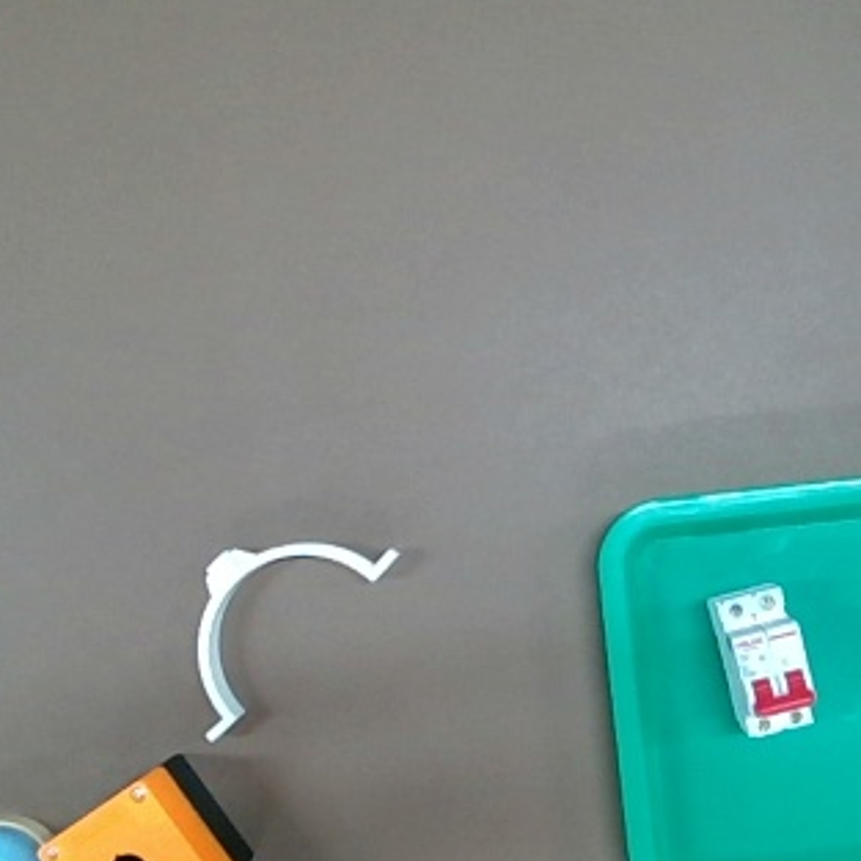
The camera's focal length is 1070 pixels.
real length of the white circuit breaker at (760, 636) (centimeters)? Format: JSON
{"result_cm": 7.7}

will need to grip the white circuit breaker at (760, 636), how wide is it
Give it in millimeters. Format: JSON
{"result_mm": 44}

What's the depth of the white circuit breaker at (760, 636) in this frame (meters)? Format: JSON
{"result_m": 0.550}

